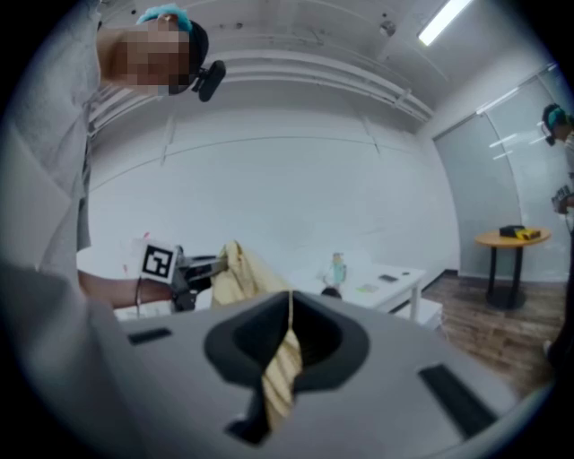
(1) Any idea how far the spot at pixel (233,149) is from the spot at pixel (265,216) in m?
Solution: roughly 0.73 m
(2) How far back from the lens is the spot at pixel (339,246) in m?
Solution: roughly 1.21 m
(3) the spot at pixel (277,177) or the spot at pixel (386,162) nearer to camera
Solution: the spot at pixel (277,177)
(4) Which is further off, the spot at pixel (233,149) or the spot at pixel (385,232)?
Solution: the spot at pixel (385,232)
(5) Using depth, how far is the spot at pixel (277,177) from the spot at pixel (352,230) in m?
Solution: roughly 0.87 m
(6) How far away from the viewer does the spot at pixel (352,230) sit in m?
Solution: roughly 1.24 m
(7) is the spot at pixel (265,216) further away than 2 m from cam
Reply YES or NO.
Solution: NO
